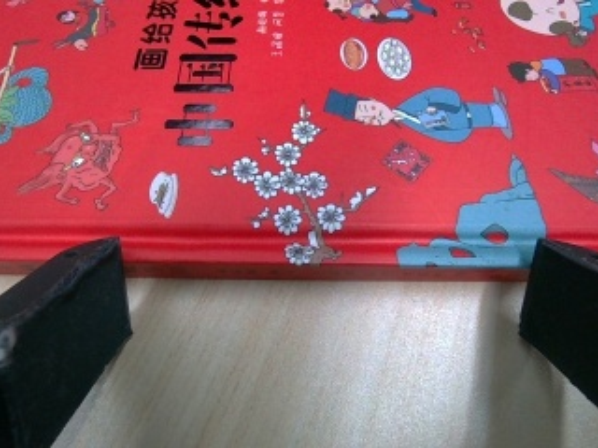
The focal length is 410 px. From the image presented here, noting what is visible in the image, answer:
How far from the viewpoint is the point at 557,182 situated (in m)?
0.10

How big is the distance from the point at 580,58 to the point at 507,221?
2.28 inches

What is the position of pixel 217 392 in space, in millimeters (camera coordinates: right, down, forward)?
(-18, 37, 89)

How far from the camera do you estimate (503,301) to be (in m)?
0.09

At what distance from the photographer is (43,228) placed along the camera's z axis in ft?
0.30

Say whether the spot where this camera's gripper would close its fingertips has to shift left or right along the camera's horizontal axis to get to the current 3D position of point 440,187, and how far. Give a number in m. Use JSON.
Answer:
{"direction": "right", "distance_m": 0.026}

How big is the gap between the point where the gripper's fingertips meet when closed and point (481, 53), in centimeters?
7.2

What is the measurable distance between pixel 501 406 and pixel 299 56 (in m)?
0.10

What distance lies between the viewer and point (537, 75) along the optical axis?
4.35 inches

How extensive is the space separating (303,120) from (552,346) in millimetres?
74

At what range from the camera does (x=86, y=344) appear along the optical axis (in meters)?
0.07

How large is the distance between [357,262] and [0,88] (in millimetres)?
106

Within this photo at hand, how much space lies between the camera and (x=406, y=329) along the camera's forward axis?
0.10m

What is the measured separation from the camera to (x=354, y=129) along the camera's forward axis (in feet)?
0.34

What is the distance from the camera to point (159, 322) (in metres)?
0.10

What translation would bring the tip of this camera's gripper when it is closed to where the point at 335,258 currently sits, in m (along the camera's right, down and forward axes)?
(0.001, 0.000, -0.025)

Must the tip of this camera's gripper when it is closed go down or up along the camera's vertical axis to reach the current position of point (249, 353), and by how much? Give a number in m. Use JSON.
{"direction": "down", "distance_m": 0.022}

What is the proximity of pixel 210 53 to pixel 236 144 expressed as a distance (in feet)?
0.11

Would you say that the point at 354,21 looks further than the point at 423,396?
Yes

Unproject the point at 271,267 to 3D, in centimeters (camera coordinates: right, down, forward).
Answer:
(-0.6, 1.0, 9.0)

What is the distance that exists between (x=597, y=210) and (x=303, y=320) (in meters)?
0.07

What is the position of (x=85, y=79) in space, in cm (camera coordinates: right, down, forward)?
(-5.9, -4.0, 10.9)

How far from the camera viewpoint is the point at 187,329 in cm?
9.5
